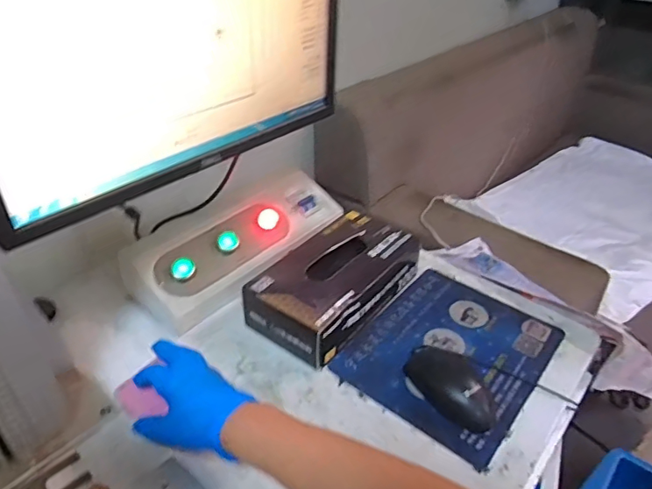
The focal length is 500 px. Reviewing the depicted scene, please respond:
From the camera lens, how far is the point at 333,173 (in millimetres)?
1146

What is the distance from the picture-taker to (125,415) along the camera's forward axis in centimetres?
52.9

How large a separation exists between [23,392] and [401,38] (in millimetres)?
1523

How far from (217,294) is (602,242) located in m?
1.10

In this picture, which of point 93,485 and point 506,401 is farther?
point 506,401

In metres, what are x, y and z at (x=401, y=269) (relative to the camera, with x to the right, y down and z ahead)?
(0.100, 0.033, 0.666)

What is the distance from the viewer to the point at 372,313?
2.052 feet

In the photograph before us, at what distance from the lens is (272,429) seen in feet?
1.31

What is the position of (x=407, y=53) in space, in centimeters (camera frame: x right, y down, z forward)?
(26.8, -63.1, 166.7)

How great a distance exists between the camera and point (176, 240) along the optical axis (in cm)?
65.8

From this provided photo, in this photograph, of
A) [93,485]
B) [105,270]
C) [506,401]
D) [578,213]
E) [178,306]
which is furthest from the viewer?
[578,213]

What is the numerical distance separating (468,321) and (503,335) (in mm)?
47

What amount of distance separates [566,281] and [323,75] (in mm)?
637

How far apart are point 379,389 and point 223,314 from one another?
0.21 metres

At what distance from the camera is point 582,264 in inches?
37.57

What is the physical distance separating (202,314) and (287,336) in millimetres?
113

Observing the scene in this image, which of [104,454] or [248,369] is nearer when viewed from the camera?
[104,454]

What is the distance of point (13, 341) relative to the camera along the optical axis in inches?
16.78

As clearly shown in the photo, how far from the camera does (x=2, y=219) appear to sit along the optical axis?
1.355ft

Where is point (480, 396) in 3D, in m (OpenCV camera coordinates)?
(0.161, 0.159, 0.526)

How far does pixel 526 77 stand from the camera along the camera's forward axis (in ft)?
4.99

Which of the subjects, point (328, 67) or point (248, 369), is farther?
point (328, 67)

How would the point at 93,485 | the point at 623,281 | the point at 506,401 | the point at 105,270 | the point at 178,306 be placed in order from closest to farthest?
the point at 93,485, the point at 506,401, the point at 178,306, the point at 105,270, the point at 623,281
